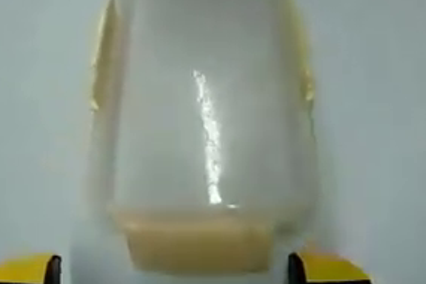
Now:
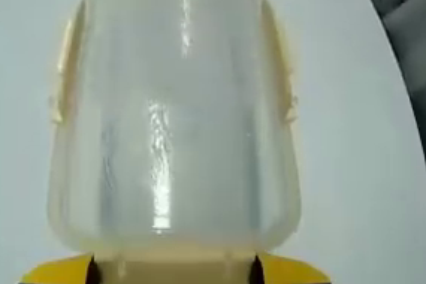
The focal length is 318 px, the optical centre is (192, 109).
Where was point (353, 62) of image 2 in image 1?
out of view
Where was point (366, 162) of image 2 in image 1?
out of view
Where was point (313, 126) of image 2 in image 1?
out of view
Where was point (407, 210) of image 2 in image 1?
out of view
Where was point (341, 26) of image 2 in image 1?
out of view
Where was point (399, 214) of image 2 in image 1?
out of view
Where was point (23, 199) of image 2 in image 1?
out of view
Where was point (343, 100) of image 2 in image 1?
out of view
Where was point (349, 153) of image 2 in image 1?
out of view
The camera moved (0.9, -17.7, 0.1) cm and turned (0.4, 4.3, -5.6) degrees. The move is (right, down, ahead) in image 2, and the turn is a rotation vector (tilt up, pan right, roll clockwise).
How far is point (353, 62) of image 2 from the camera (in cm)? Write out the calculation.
Match in image 1: out of view, so can't triangulate
Depth by eye ~ 26.9 cm
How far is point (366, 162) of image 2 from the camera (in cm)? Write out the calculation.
Match in image 1: out of view, so can't triangulate
Depth by eye ~ 22.5 cm
